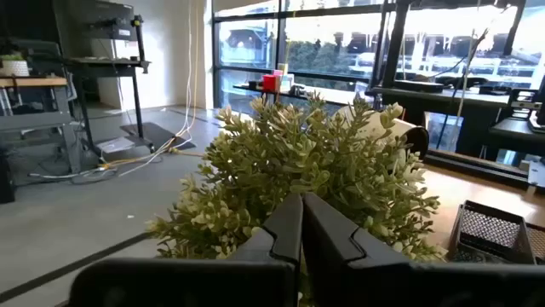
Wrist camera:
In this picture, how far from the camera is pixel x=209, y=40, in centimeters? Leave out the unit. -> 495.3
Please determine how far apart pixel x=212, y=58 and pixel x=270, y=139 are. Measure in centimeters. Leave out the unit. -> 531.9
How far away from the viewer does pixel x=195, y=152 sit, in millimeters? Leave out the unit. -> 3375
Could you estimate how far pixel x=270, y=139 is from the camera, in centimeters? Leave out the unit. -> 15.6
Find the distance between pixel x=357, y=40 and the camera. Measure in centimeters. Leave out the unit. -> 341.0
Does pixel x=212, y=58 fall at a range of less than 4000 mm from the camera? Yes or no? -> No.
